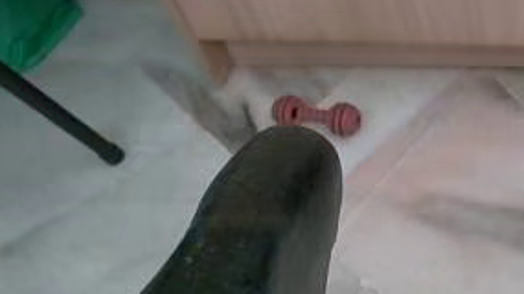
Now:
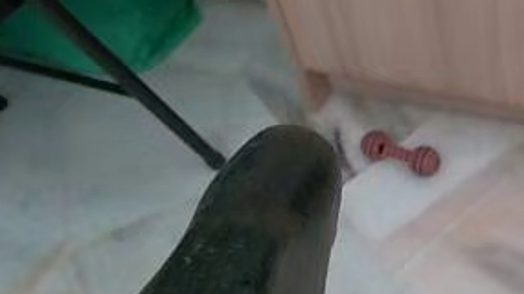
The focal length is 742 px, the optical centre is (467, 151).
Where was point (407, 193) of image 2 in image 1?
hidden
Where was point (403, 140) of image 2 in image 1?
[318, 103]
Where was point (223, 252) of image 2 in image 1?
on the gripper
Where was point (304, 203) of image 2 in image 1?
on the gripper
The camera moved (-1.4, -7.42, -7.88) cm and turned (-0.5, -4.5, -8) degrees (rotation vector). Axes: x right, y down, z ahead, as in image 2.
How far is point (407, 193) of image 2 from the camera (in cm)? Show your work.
In image 1: hidden, so can't triangulate
Depth by eye ≈ 96.1 cm
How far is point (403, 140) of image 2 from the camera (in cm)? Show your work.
In image 1: (318, 103)
Lens distortion: small
With the camera's turn undone = (318, 103) rotated by (0.5, 4.5, 8) degrees = (386, 81)
Parallax in y = 81 − 140 = -59 px
Pixels from centre = 81 − 151 = -70 px
Depth = (focal length × move down − pixels from centre × move ahead) ÷ parallax = (742 × (-7.42) − (-70) × (-7.88)) ÷ (-59) = (-5505.64 − 551.6) ÷ (-59) = -6057.24 ÷ (-59) = 102.7 cm
